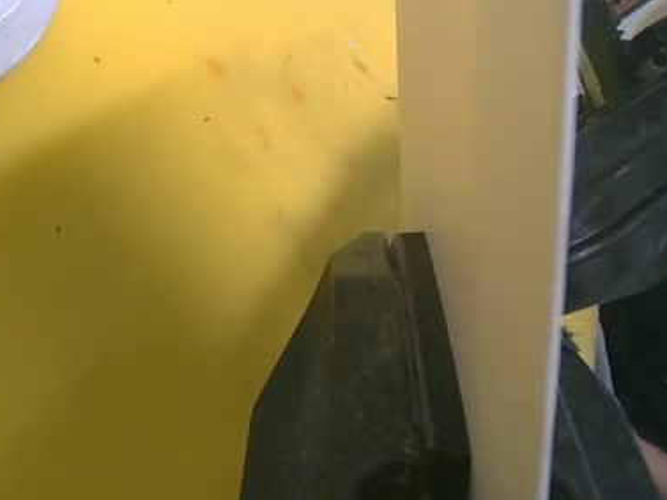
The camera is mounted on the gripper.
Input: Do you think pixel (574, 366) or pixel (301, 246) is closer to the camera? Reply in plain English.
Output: Pretty sure it's pixel (574, 366).
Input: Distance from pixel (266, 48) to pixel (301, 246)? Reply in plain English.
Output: 2.8 inches
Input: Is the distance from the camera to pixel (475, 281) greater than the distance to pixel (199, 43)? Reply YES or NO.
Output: NO
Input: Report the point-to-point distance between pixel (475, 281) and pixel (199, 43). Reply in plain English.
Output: That's roughly 5.8 inches.
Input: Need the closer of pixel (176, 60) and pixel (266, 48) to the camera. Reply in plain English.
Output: Pixel (176, 60) is closer to the camera.
